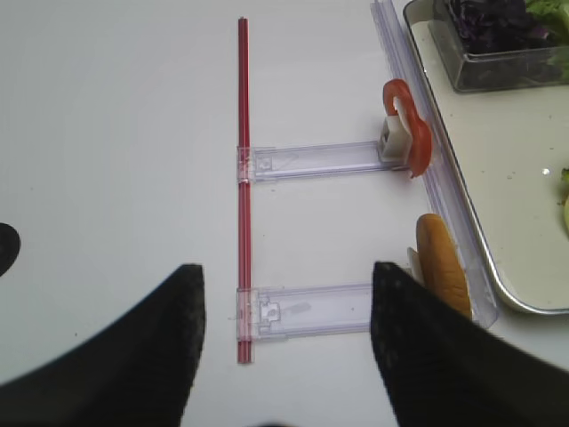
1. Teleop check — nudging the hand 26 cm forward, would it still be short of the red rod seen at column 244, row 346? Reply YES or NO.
NO
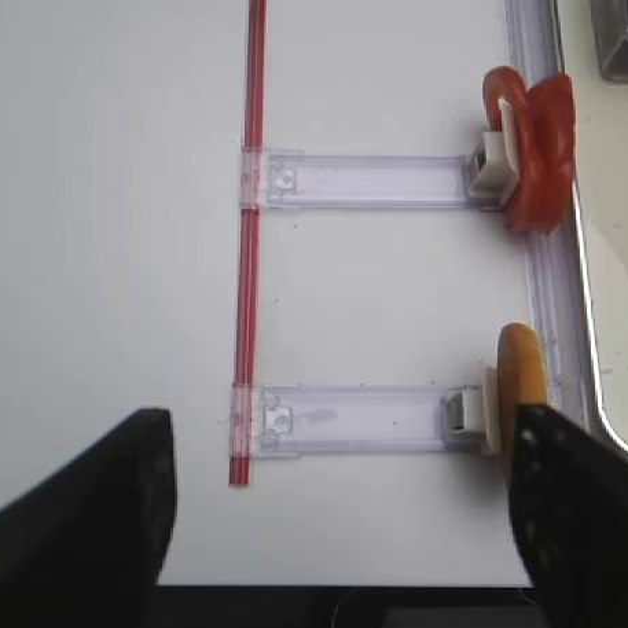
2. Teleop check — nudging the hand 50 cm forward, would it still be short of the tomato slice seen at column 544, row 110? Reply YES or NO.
NO
